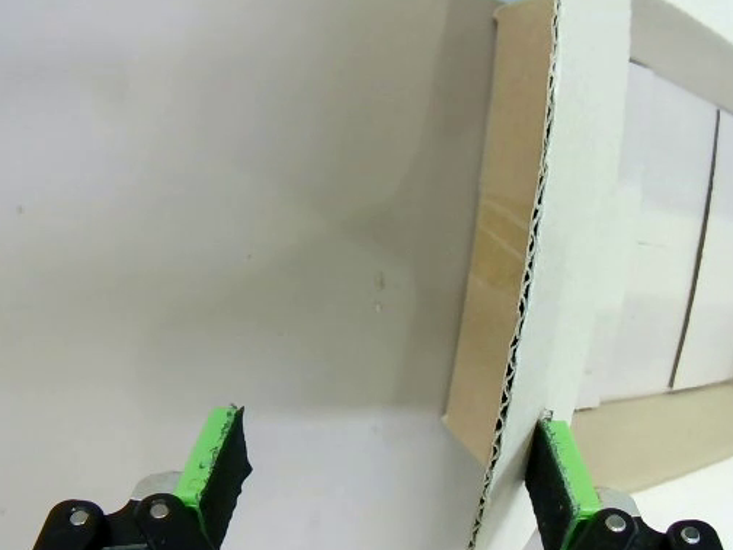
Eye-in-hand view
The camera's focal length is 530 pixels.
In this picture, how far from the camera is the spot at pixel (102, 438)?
0.255 meters
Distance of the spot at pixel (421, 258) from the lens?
0.294 meters
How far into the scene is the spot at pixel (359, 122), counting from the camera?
0.266 meters
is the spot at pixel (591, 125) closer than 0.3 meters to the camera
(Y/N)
Y
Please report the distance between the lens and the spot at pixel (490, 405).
0.282 meters
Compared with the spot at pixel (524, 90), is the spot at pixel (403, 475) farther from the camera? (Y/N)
Y
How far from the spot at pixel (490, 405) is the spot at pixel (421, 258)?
0.091 meters
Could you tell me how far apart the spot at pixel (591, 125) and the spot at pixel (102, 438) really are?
0.274 meters
